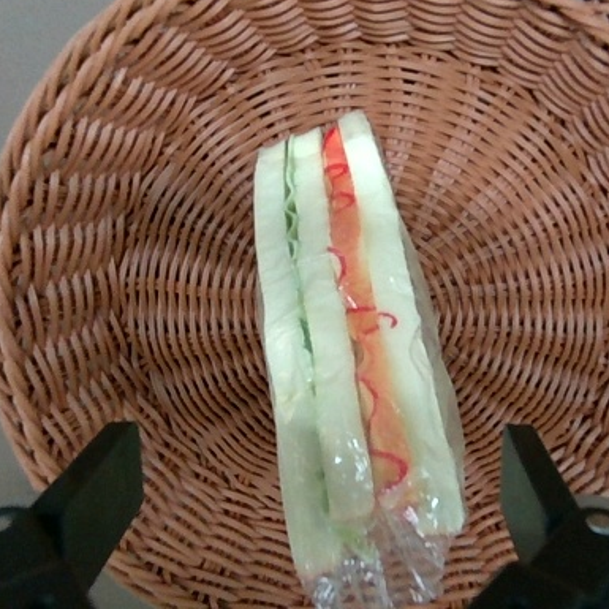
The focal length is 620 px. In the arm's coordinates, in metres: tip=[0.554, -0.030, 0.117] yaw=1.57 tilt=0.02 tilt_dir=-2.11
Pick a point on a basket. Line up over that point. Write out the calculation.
Basket: at (576, 182)
Spot straight below the gripper: (326, 431)
Error right in the picture ≈ 0.097 m
Error up in the picture ≈ 0.059 m
Picture right, in the arm's axes = (cos(yaw), sin(yaw)) = (cos(1.57), sin(1.57)) = (0.001, 1.000)
Picture up, in the arm's axes = (-sin(yaw), cos(yaw)) = (-1.000, 0.001)
Move = error right × picture right + error up × picture up = 0.097 × (0.001, 1.000) + 0.059 × (-1.000, 0.001) = (-0.059, 0.097) m
New position = tip + move = (0.554, -0.030) + (-0.059, 0.097) = (0.495, 0.067) m
Length of the move = √((-0.059)² + 0.097²) = 0.114 m
Already lined up (within 0.02 m)? 0.114 ≥ 0.02, so no
